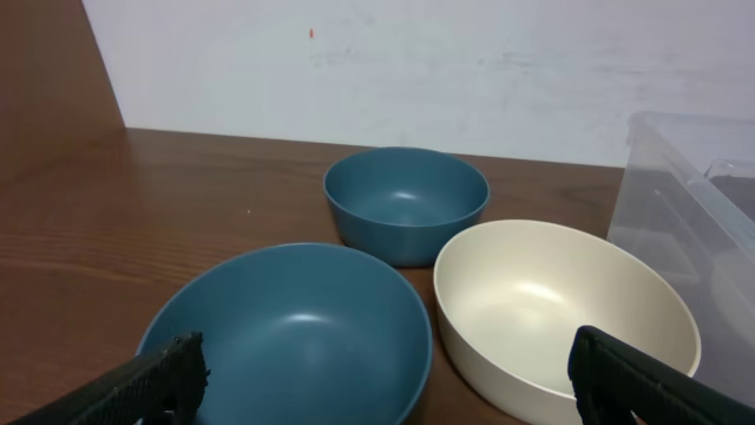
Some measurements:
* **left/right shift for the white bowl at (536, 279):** right: 14 cm
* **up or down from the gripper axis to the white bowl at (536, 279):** down
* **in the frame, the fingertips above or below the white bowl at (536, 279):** below
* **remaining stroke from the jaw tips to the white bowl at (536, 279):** 21 cm
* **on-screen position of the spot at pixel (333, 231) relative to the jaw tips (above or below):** above
